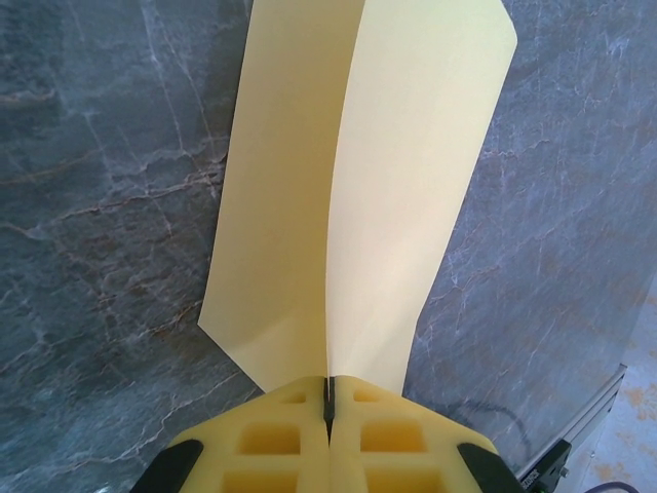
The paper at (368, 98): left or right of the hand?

right

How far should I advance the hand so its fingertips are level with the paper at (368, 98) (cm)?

4.6

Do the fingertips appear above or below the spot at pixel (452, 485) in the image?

above

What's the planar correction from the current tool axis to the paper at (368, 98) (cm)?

right: 1.0, up: 6.1

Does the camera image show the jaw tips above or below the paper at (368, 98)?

below

